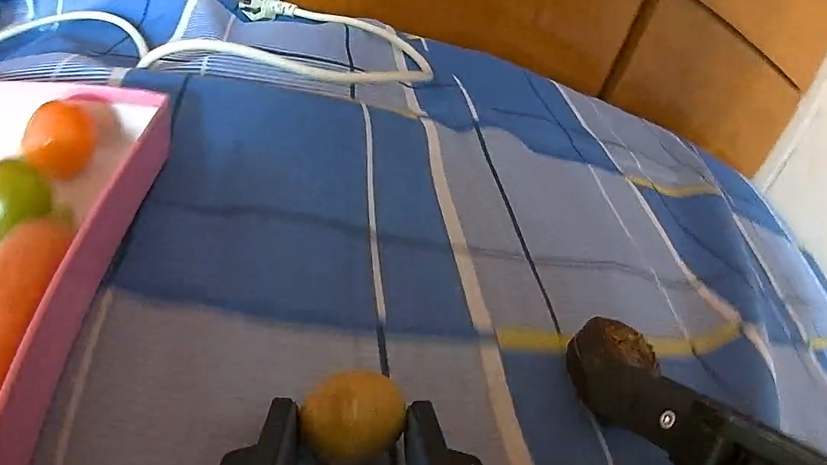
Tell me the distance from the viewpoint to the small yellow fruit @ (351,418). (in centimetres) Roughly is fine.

11 cm.

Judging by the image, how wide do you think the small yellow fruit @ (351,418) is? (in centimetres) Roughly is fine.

3 cm.

